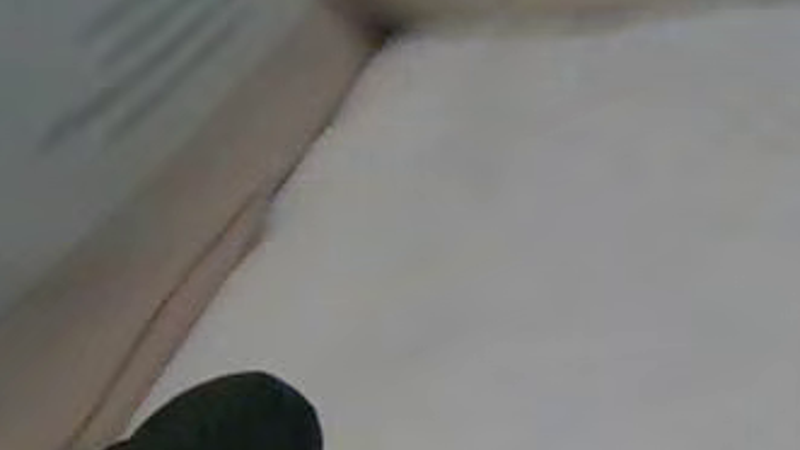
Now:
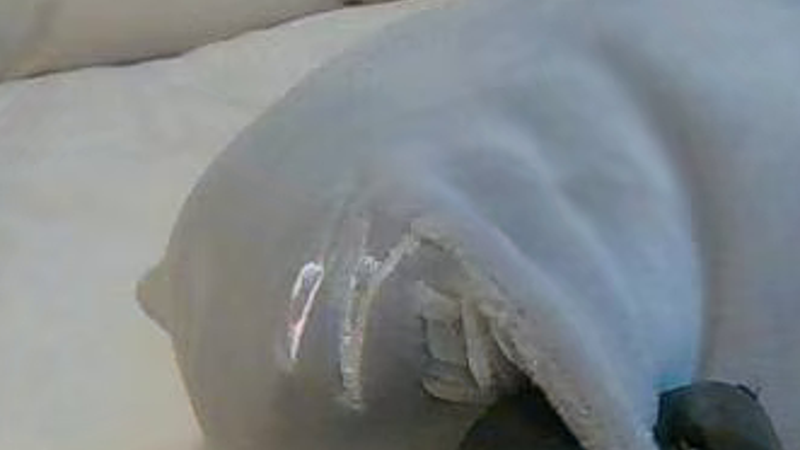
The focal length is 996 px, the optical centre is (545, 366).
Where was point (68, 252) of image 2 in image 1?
[547, 157]
